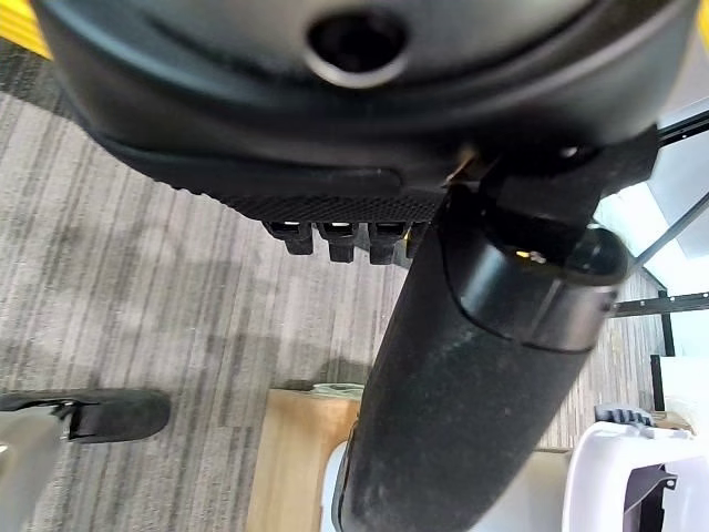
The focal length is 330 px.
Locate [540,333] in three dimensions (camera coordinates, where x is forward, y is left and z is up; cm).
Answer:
(6.1, -3.1, -1.0)

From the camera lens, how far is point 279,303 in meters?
0.618

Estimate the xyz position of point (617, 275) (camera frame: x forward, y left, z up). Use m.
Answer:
(0.057, -0.042, 0.001)

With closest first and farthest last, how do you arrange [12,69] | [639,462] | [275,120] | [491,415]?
[275,120] → [491,415] → [639,462] → [12,69]

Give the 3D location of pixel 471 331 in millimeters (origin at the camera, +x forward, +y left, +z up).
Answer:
(65, -20, -10)

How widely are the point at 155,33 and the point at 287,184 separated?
2.7 cm

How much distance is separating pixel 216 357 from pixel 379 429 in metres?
0.545

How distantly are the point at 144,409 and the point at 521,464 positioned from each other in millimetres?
574

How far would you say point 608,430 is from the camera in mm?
206

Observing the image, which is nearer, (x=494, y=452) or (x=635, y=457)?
(x=494, y=452)

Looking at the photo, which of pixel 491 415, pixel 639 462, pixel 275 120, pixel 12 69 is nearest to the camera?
pixel 275 120

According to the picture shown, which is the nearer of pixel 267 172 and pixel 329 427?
pixel 267 172

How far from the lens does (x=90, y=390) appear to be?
469 millimetres

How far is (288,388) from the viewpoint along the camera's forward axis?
0.599m

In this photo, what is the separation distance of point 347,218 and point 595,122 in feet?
0.191

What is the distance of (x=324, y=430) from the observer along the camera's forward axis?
51.6 centimetres

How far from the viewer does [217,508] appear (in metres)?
0.521

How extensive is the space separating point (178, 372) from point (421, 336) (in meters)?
0.567

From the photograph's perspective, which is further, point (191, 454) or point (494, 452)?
point (191, 454)

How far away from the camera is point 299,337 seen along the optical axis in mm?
627

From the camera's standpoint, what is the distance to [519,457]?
0.075 meters

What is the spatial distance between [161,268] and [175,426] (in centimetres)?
24.5

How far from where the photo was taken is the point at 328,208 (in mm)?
85
